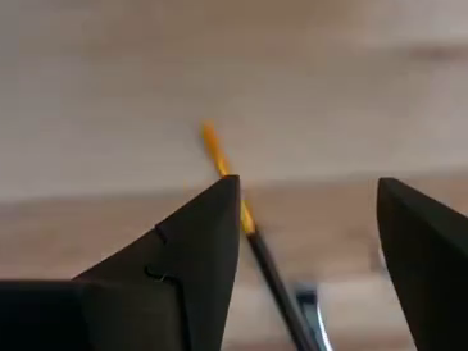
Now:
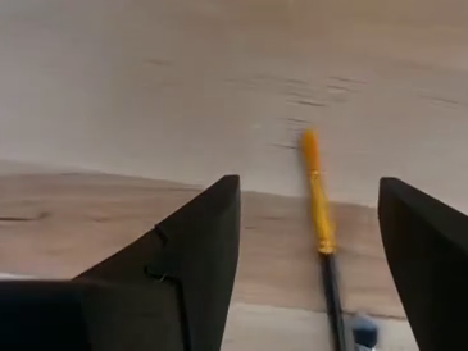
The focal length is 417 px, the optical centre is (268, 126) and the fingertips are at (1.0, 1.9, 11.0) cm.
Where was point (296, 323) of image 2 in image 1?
[240, 298]
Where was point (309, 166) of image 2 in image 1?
[215, 156]
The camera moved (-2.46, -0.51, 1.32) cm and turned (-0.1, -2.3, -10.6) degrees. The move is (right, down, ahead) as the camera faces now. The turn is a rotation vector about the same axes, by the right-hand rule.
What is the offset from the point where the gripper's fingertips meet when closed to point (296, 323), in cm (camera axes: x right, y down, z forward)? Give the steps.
Same point in image 1: (240, 298)
Lens distortion: small
With the camera's turn undone = (240, 298) rotated by (0.1, 2.3, 10.6) degrees = (226, 290)
Parallax in x = 226 - 296 = -70 px
Pixels from centre = 226 - 268 = -42 px
Depth = (focal length * move right - pixels from centre * move ahead) / parallax = (417 * (-2.46) - (-42) * 1.32) / (-70) = (-1025.82 - (-55.44)) / (-70) = -970.38 / (-70) = 13.9 cm
Right of the camera = (x - centre x) * depth / focal length = (296 - 268) * 13.9 / 417 = 0.9 cm
Down from the camera = (y - centre y) * depth / focal length = (323 - 126) * 13.9 / 417 = 6.6 cm
From the fingertips = (right, down, depth) - fingertips = (0.9, 6.6, 13.9) - (1.0, 1.9, 11.0) = (-0.1, 4.7, 2.9) cm
Between the fingers? no
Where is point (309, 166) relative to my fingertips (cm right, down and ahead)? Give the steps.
Same point in image 1: (215, 156)
Lens distortion: small
With the camera's turn undone = (215, 156) rotated by (0.1, 2.3, 10.6) degrees = (227, 146)
Parallax in x = 227 - 309 = -82 px
Pixels from centre = 227 - 268 = -41 px
Depth = (focal length * move right - pixels from centre * move ahead) / parallax = (417 * (-2.46) - (-41) * 1.32) / (-82) = (-1025.82 - (-54.12)) / (-82) = -971.7 / (-82) = 11.9 cm
Right of the camera = (x - centre x) * depth / focal length = (309 - 268) * 11.9 / 417 = 1.2 cm
Down from the camera = (y - centre y) * depth / focal length = (166 - 126) * 11.9 / 417 = 1.1 cm
From the fingertips = (right, down, depth) - fingertips = (1.2, 1.1, 11.9) - (1.0, 1.9, 11.0) = (0.2, -0.8, 0.9) cm
Between the fingers? maybe
